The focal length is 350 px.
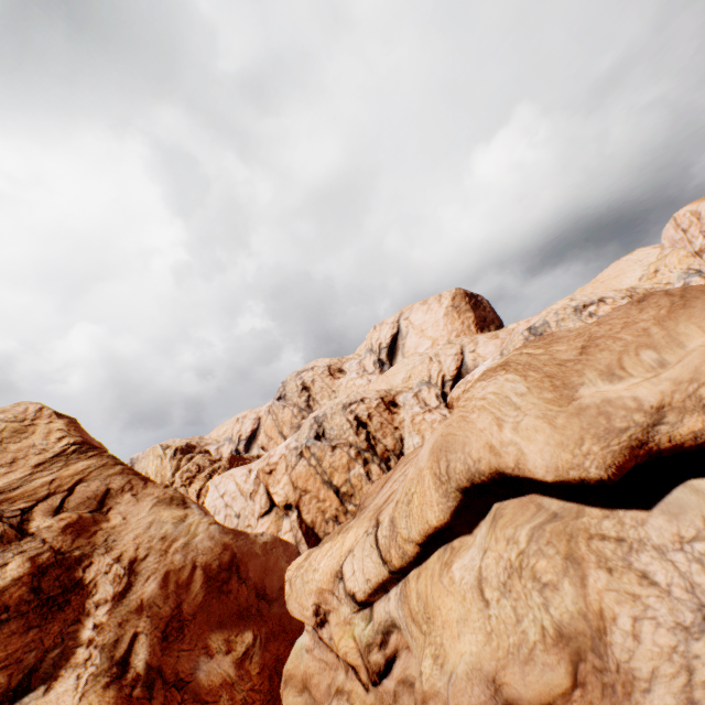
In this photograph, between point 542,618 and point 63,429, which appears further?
point 63,429

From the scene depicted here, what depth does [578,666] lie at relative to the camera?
6645 millimetres

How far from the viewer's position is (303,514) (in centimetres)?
4247

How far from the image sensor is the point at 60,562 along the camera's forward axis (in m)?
18.0

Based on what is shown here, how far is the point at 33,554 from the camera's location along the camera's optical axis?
57.9ft

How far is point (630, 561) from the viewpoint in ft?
22.8

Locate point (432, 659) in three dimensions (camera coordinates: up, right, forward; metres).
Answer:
(-7.87, 2.05, 9.05)

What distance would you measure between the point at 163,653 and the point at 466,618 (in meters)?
16.6

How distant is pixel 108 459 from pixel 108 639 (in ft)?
40.0

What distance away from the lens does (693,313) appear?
24.2 ft

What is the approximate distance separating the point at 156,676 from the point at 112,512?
9.61 metres

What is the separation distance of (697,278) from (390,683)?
50666 mm

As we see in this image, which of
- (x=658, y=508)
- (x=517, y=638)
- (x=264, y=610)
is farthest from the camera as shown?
(x=264, y=610)

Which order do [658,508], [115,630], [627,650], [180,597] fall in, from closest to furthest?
1. [627,650]
2. [658,508]
3. [115,630]
4. [180,597]

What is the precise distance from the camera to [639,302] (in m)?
8.81

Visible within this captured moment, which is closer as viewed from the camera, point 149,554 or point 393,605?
point 393,605

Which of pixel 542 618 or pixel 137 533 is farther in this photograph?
pixel 137 533

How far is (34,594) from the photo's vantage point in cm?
1655

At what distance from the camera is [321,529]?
1642 inches

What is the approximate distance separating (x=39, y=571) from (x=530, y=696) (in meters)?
21.6

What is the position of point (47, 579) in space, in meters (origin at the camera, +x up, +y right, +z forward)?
(-11.09, -14.85, 17.19)

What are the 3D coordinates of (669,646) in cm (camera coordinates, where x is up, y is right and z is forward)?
(-477, 514, 572)

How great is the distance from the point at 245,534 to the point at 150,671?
7.56 m
